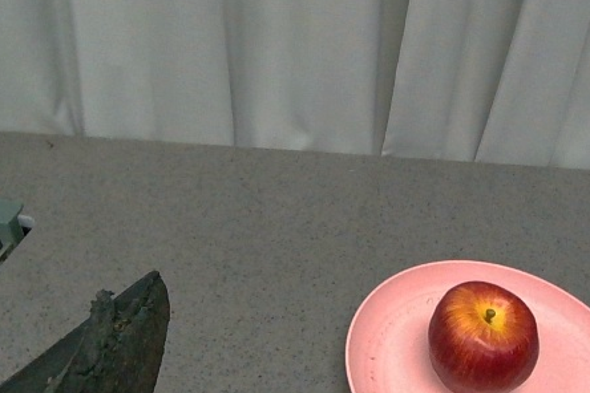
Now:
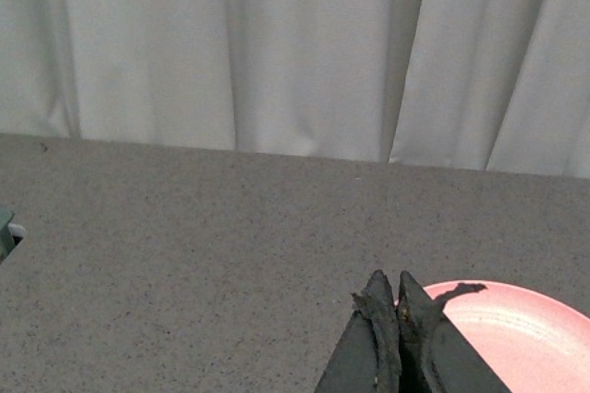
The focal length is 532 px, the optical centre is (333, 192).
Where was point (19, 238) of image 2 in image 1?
[28, 228]
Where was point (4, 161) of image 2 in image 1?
[12, 157]
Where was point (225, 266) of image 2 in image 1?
[225, 251]
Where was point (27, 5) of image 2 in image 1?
[33, 8]
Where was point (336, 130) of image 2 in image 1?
[330, 125]
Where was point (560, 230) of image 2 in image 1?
[544, 216]
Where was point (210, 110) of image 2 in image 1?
[209, 107]
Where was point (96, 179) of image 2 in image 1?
[100, 174]
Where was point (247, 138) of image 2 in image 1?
[245, 134]
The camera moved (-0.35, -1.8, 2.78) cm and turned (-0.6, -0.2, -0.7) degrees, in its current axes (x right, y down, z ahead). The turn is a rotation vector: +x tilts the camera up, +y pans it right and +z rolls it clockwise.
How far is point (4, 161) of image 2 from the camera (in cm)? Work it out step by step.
Match in image 1: (12, 157)
Lens distortion: small
With the camera's turn undone = (12, 157) rotated by (0.6, 0.2, 0.7) degrees = (15, 148)
Disparity in y = 148 - 161 = -13 px
Pixels from centre = 148 - 192 = -44 px
Depth = (focal length * move down - pixels from centre * move ahead) / disparity = (532 * (-1.8) - (-44) * 2.78) / (-13) = (-957.6 - (-122.32)) / (-13) = -835.28 / (-13) = 64.3 cm
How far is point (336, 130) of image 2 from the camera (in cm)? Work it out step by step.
Match in image 1: (330, 125)
Lens distortion: small
With the camera's turn undone = (330, 125) rotated by (0.6, 0.2, 0.7) degrees = (333, 119)
Disparity in y = 119 - 130 = -11 px
Pixels from centre = 119 - 192 = -73 px
Depth = (focal length * move down - pixels from centre * move ahead) / disparity = (532 * (-1.8) - (-73) * 2.78) / (-11) = (-957.6 - (-202.94)) / (-11) = -754.66 / (-11) = 68.6 cm
